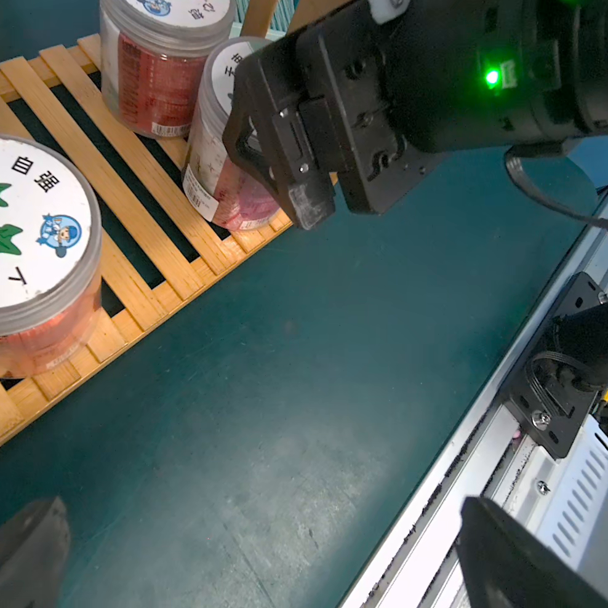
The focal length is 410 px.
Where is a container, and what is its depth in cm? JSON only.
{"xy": [168, 5], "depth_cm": 23.9}
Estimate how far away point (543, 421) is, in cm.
33.2
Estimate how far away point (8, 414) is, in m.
0.213
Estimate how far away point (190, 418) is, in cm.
26.0
